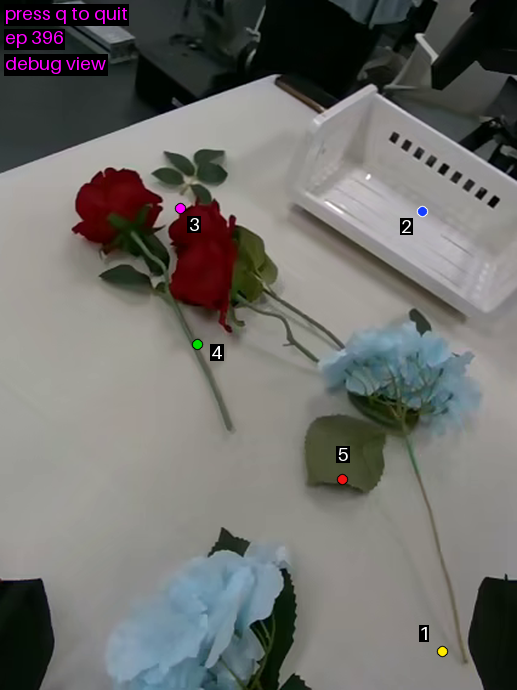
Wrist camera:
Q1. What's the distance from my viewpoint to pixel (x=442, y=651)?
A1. 38.6 centimeters

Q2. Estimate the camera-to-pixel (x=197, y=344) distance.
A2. 50.2 centimeters

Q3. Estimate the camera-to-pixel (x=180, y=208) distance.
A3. 63.0 centimeters

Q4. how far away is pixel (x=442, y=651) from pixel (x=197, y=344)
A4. 35.7 centimeters

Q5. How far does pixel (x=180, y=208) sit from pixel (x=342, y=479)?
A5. 40.1 centimeters

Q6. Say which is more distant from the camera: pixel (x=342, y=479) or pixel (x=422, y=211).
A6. pixel (x=422, y=211)

